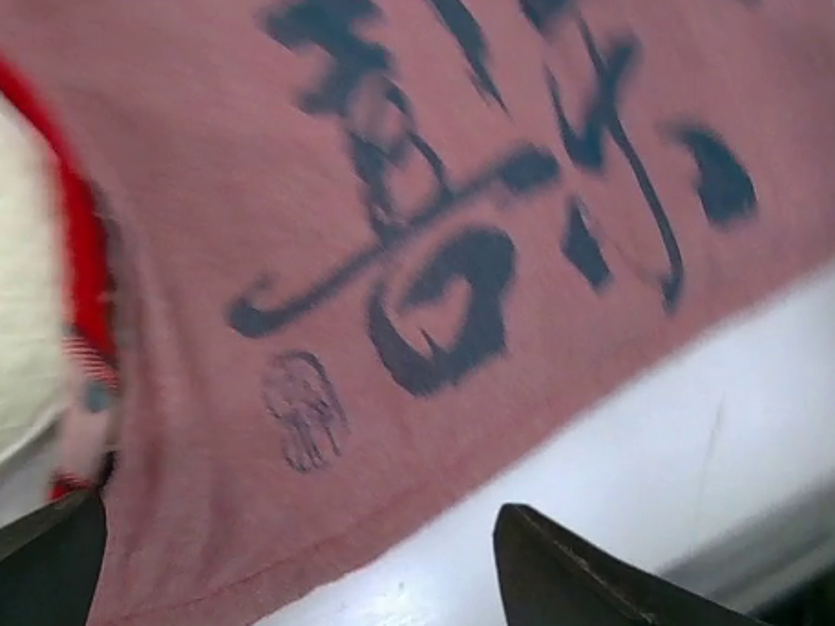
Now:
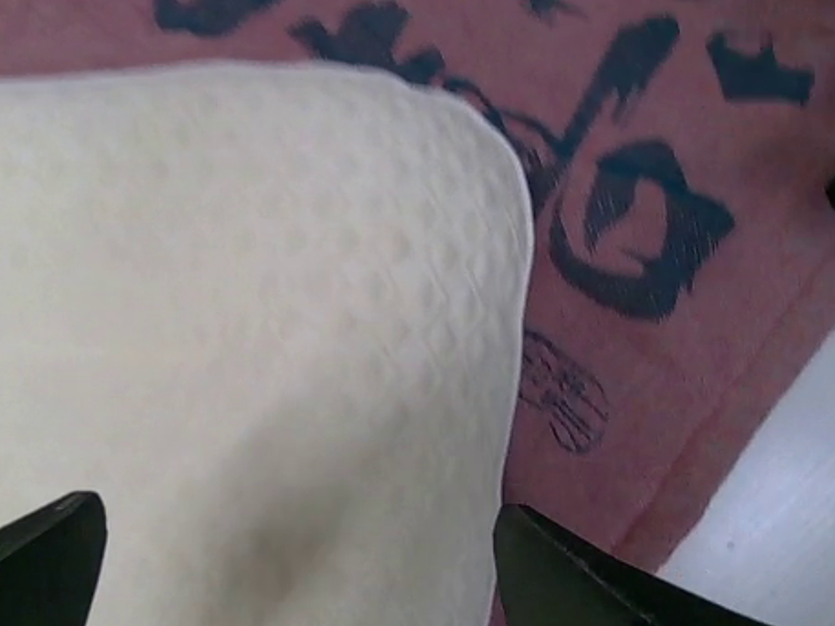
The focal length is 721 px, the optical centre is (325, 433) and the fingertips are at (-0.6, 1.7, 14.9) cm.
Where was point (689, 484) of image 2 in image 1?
[379, 531]
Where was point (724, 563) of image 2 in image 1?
[392, 597]
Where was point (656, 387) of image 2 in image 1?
[388, 446]
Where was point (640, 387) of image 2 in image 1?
[376, 441]
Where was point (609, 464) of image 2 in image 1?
[321, 489]
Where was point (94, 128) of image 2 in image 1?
out of view
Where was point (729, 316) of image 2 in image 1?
[465, 417]
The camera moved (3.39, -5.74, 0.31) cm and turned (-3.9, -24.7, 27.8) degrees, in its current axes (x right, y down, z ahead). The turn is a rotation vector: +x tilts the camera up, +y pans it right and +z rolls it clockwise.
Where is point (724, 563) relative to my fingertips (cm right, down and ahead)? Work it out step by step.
Match in image 1: (392, 597)
Lens distortion: small
Corrected for the turn = (392, 597) rotated by (3.9, 24.7, -27.8) degrees = (798, 430)
Disparity in y = 430 − 563 = -133 px
Pixels from centre = 430 − 433 = -3 px
Depth = (focal length × move down − pixels from centre × move ahead) / disparity = (721 × (-5.74) − (-3) × 0.31) / (-133) = (-4138.54 − (-0.93)) / (-133) = -4137.61 / (-133) = 31.1 cm
Right of the camera ≈ 17.4 cm
Down from the camera ≈ 5.7 cm
Offset = (right, down, depth) − fingertips = (17.4, 5.7, 31.1) − (-0.6, 1.7, 14.9) = (18.0, 4.0, 16.2) cm
Between the fingers? no
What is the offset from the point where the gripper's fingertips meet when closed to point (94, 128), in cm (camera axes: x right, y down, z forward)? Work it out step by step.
Match in image 1: out of view, so can't triangulate
Depth by eye ≈ 26.0 cm
Right of the camera = (x − centre x) × depth / focal length = (94 − 325) × 26.0 / 721 = -8.3 cm
Down from the camera = (y − centre y) × depth / focal length = (128 − 433) × 26.0 / 721 = -11.0 cm
Offset = (right, down, depth) − fingertips = (-8.3, -11.0, 26.0) − (-0.6, 1.7, 14.9) = (-7.7, -12.7, 11.1) cm
Between the fingers? no
